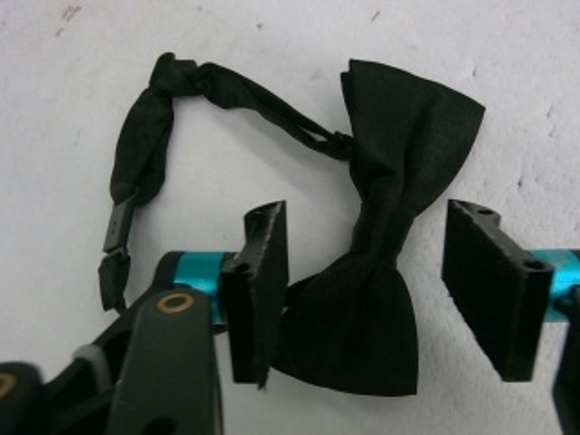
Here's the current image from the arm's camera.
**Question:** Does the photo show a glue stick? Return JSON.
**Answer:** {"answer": false}

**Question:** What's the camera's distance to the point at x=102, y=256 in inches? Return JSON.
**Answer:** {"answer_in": 5.8}

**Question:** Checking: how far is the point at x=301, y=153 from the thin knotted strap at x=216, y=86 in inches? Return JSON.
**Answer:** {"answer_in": 1.6}

